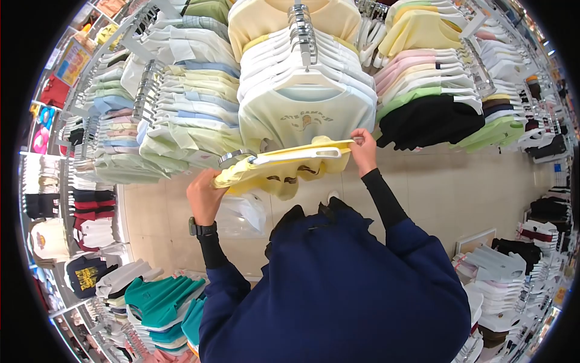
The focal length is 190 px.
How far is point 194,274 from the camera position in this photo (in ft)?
3.888

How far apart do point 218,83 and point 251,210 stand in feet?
1.422

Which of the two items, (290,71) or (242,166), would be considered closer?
(242,166)

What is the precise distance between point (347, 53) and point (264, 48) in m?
0.257

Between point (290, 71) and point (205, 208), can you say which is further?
point (290, 71)

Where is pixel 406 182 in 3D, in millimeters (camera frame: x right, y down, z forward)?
(942, -55, 1505)

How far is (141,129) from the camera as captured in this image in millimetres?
460

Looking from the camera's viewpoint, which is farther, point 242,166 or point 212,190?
point 212,190

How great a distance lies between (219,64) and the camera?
0.500 m

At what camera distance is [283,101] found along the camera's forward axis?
491 mm

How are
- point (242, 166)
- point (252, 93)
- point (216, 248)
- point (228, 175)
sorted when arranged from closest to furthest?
point (242, 166), point (228, 175), point (216, 248), point (252, 93)

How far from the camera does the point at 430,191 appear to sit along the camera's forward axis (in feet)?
4.826

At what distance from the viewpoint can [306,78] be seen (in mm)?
384

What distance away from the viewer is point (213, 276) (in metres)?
0.381

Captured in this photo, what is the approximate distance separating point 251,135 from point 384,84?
1.795ft

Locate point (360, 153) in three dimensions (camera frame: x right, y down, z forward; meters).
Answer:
(0.132, -0.081, 0.415)

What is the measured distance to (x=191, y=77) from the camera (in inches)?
17.87

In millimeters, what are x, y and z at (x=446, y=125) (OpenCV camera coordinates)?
(564, -247, 543)

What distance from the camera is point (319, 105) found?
1.741 feet

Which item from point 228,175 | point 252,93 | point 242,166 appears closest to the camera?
point 242,166

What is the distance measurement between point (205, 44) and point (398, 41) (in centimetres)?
61.5

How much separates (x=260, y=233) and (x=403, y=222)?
38.7cm

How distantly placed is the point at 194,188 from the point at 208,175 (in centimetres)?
4.2
